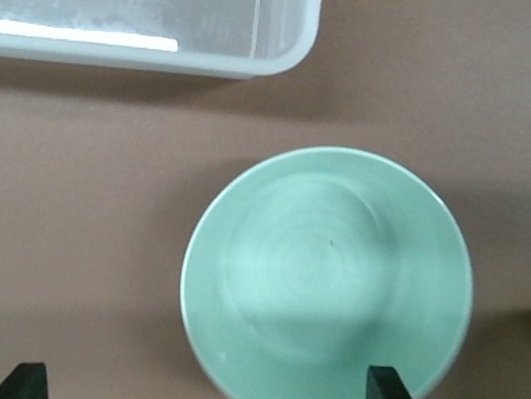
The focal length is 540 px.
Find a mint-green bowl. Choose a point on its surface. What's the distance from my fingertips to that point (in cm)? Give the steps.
Where the fingertips would meet: pixel (206, 398), depth ≈ 16.4 cm
Mint-green bowl: pixel (327, 270), depth ≈ 27.0 cm
Ahead = object depth − fingertip depth = 27.0 − 16.4 = 10.6 cm
Right of the fingertips ≈ 5.4 cm
Down from the fingertips ≈ -2.4 cm
Distance = √(ahead² + right² + down²) = √(10.6² + 5.4² + (-2.4)²) = 12.1 cm
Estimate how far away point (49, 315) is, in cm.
27.2
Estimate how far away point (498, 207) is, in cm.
26.9
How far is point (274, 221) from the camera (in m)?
0.267
